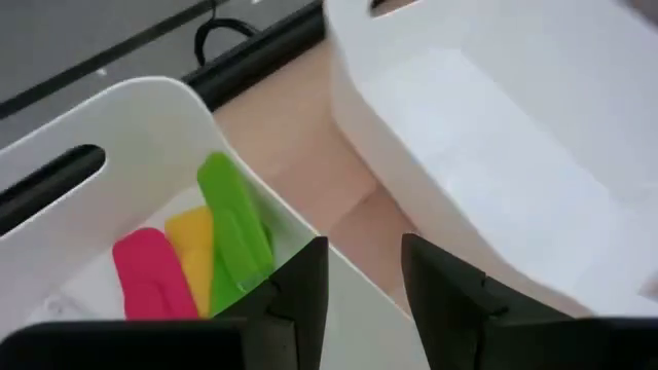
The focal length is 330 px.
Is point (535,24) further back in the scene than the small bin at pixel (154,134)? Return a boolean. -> True
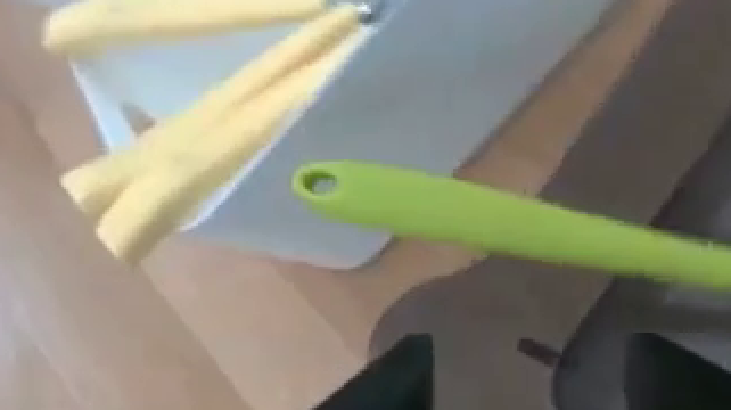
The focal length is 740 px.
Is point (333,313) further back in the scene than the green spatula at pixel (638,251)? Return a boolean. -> True
